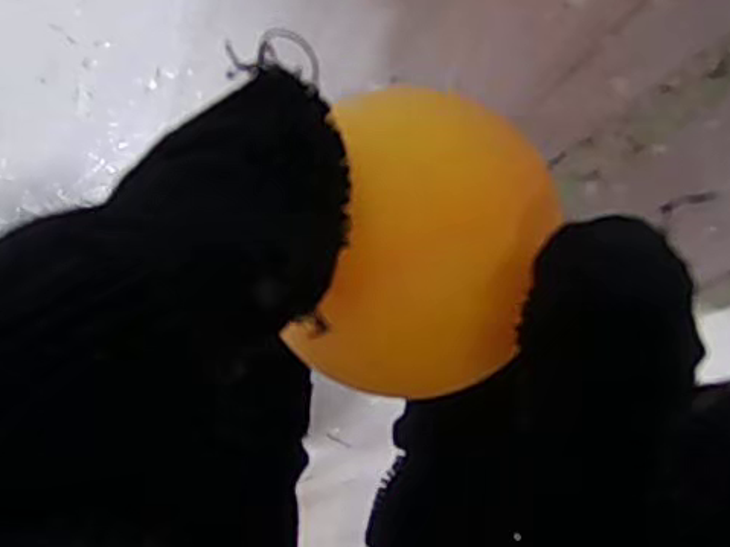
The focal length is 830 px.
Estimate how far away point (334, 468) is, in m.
0.35
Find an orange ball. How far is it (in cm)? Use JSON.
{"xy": [456, 206], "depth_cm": 10.8}
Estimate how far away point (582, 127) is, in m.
0.13
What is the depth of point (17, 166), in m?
0.21
